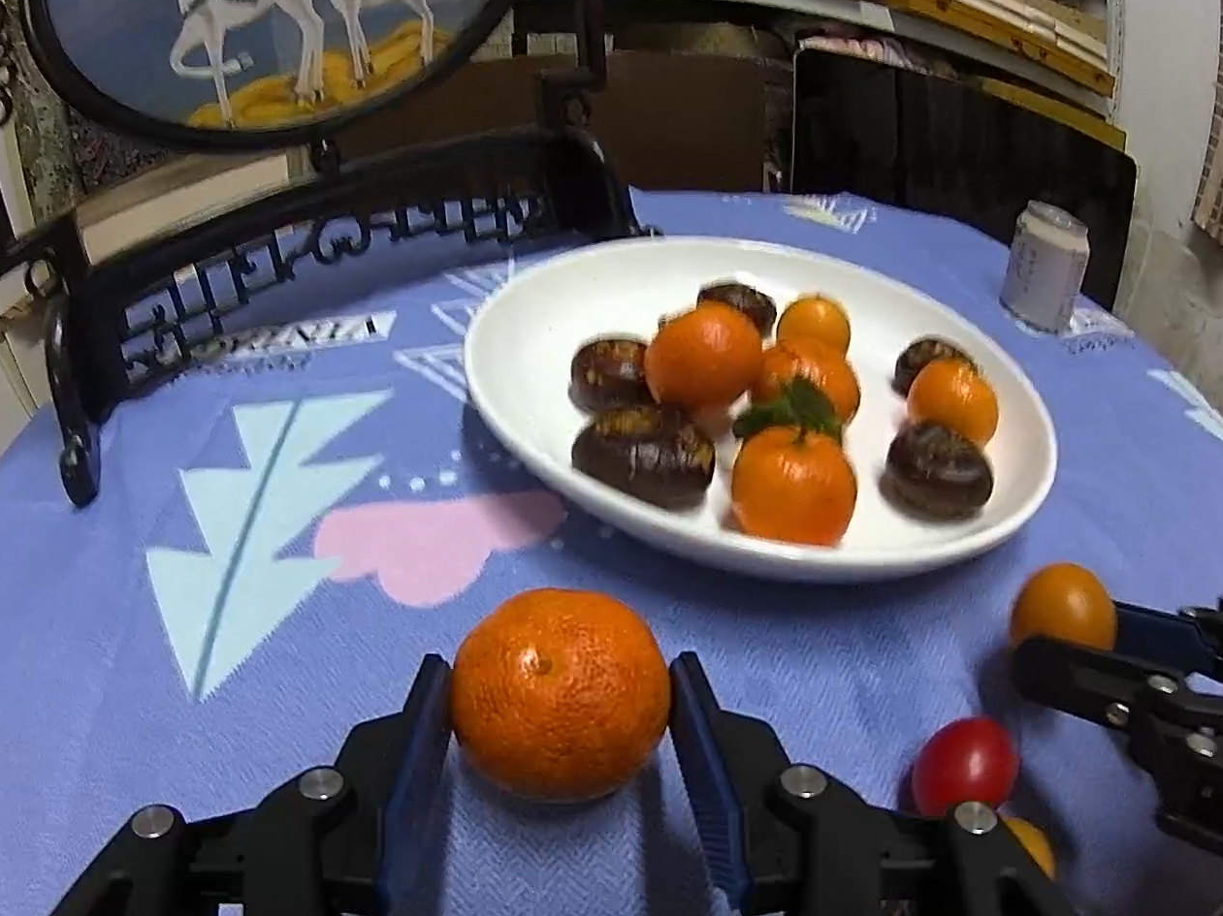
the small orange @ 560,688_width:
4.3 cm.
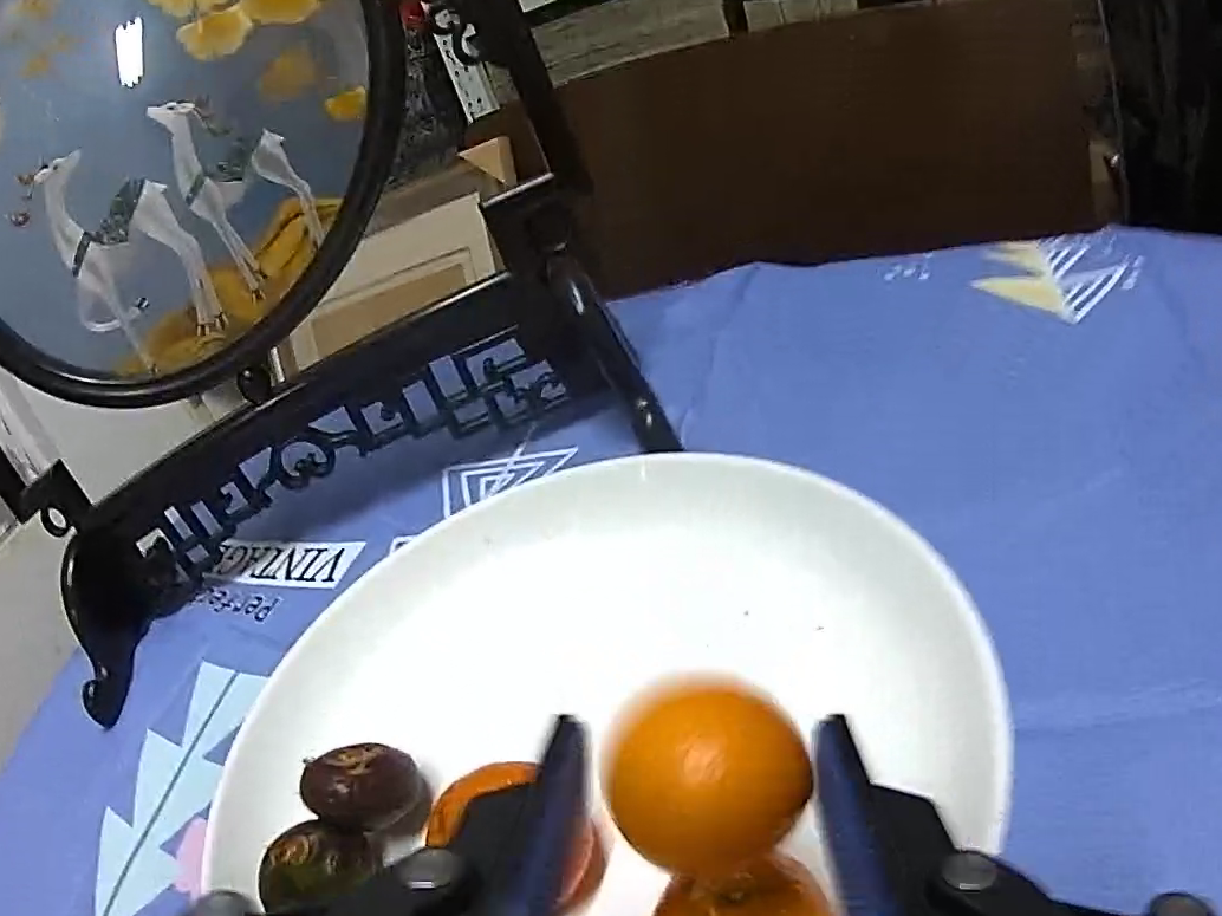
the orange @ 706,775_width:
3.2 cm.
